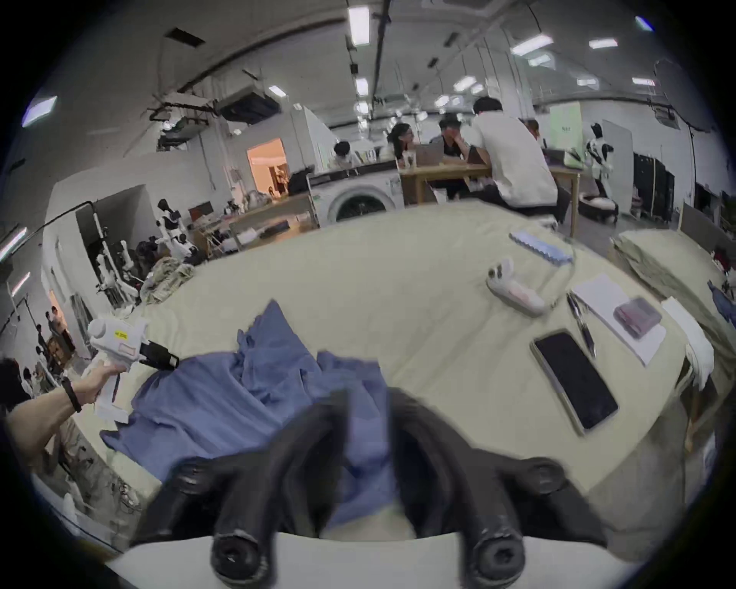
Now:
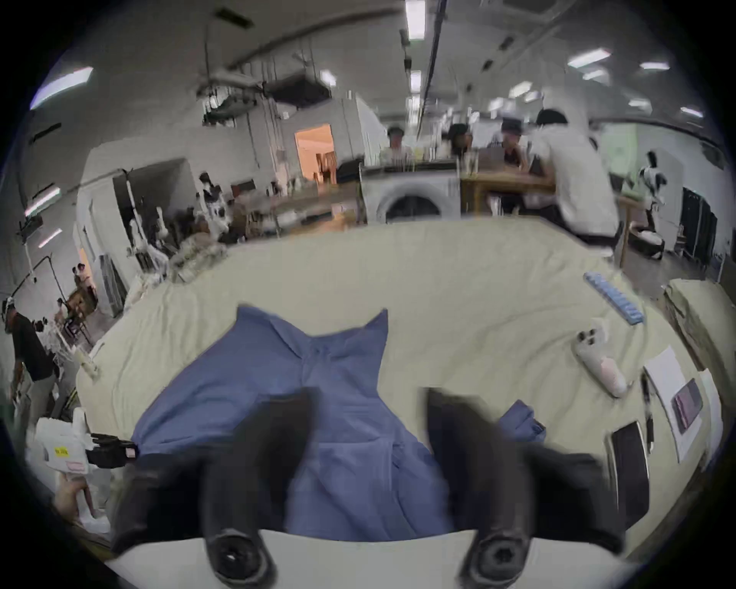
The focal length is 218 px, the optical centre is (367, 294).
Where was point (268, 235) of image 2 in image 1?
[230, 253]
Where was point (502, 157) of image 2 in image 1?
[442, 150]
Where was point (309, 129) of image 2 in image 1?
[261, 145]
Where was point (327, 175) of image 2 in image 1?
[281, 188]
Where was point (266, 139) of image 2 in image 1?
[220, 159]
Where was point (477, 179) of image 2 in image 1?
[416, 173]
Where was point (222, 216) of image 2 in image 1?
[183, 242]
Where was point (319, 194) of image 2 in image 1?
[273, 206]
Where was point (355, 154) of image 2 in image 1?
[306, 164]
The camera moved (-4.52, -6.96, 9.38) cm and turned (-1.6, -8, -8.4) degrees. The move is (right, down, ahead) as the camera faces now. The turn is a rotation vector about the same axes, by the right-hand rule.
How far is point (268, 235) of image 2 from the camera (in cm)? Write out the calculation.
In image 1: (230, 253)
Lens distortion: too large to triangulate
Estimated depth ≈ 378.5 cm
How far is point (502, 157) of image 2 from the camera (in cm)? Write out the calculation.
In image 1: (442, 150)
Lens distortion: too large to triangulate
Estimated depth ≈ 122.4 cm
